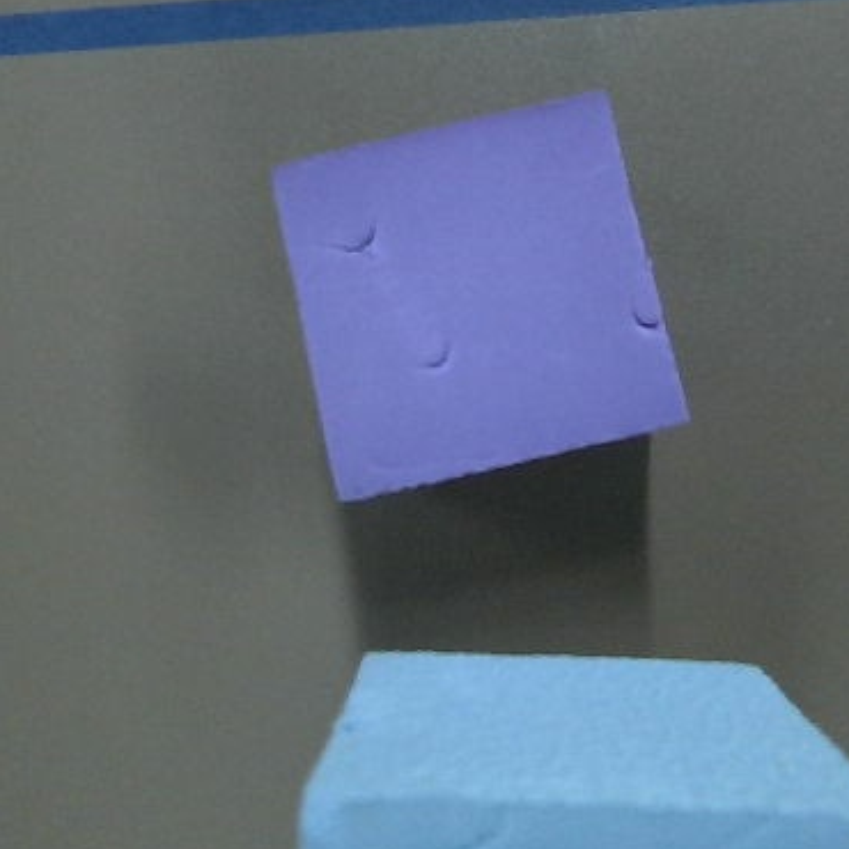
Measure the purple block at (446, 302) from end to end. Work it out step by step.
Actual span ≈ 6.0 cm
Edges: (305, 335), (645, 256)
Span in pixels = √((645 - 305)² + (335 - 256)²) = 349 px
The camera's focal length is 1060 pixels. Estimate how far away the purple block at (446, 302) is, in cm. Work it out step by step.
Distance from the camera = focal length × actual span / span in pixels = 1060 × 6.0 / 349 = 18.2 cm
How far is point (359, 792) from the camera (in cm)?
10.1
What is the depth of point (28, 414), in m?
0.25
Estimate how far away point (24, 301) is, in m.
0.25
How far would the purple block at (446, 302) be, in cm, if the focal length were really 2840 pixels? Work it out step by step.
Distance from the camera = focal length × actual span / span in pixels = 2840 × 6.0 / 349 = 48.8 cm
